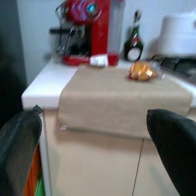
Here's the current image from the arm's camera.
**Question:** Can the hand, opened 3 cm, get around the wrapped orange snack near column 143, row 71? Return a boolean.
**Answer:** false

**Question:** For this image, determine the depth of the beige cloth near column 123, row 102. Use a full sentence.
**Answer:** In this image, the depth of the beige cloth near column 123, row 102 is roughly 41.3 cm.

**Question:** Depth reading at the wrapped orange snack near column 143, row 71? Use a full sentence.
**Answer:** In camera coordinates, the wrapped orange snack near column 143, row 71 has a depth of 48.7 cm.

